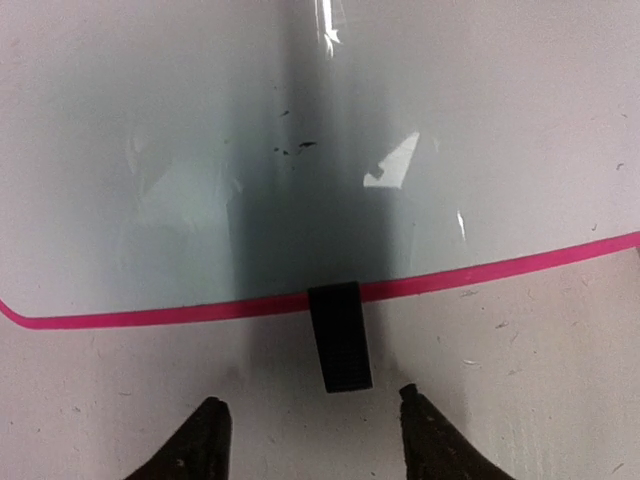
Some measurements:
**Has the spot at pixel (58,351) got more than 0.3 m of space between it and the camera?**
nope

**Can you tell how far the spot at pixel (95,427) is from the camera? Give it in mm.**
115 mm

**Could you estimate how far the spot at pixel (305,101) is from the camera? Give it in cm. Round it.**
17 cm

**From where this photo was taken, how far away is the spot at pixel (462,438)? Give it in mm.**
72 mm

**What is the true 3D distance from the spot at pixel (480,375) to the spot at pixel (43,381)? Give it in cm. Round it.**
20 cm

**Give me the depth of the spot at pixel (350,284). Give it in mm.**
126 mm

